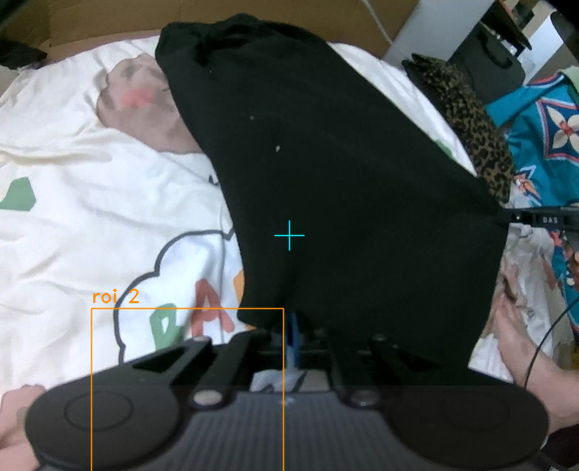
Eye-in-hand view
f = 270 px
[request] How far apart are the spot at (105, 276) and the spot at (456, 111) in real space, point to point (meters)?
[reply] 0.515
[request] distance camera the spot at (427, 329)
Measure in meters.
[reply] 0.197
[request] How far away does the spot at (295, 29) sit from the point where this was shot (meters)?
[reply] 0.284
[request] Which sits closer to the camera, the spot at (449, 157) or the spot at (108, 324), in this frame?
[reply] spot at (108, 324)
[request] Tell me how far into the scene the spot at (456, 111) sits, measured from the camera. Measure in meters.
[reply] 0.336
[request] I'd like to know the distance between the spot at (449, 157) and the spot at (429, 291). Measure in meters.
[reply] 0.213
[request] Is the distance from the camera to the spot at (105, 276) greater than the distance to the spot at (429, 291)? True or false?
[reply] false
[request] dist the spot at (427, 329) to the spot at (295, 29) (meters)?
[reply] 0.403
